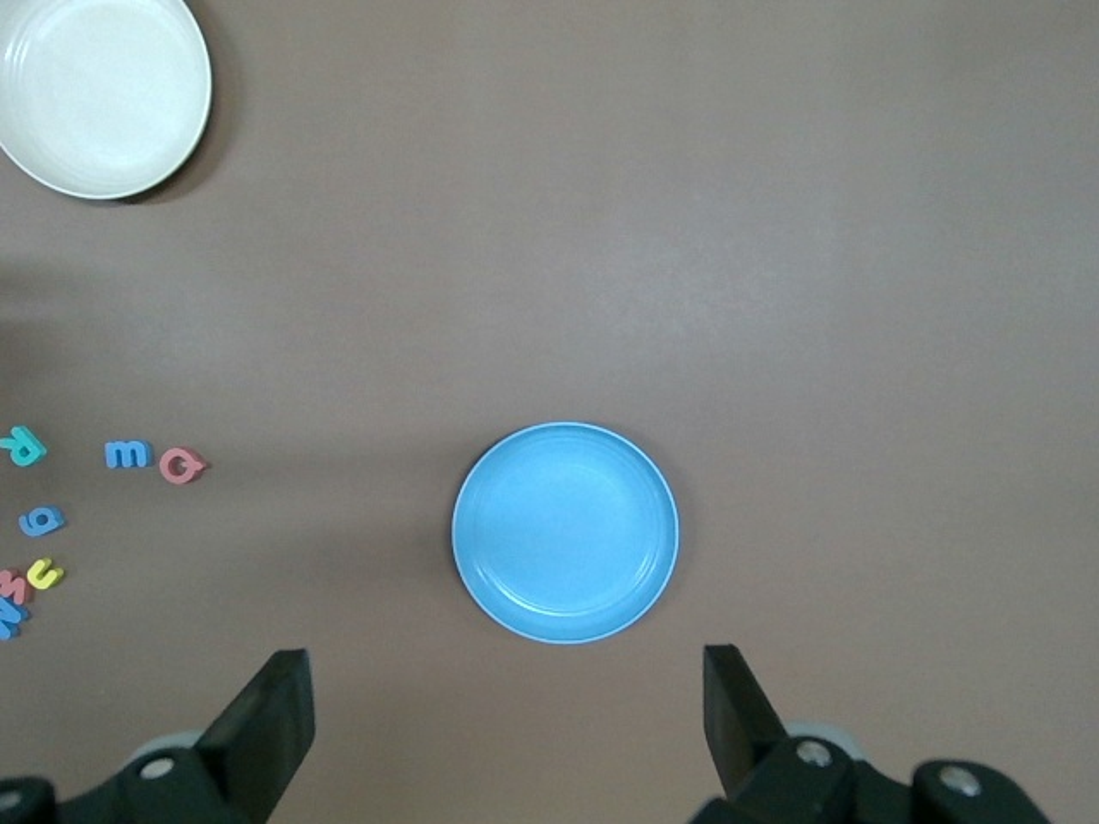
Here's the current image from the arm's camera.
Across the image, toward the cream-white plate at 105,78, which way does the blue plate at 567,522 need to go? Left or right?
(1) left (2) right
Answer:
1
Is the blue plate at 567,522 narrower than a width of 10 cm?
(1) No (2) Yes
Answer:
1
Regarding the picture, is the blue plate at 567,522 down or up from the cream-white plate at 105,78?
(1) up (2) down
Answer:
2
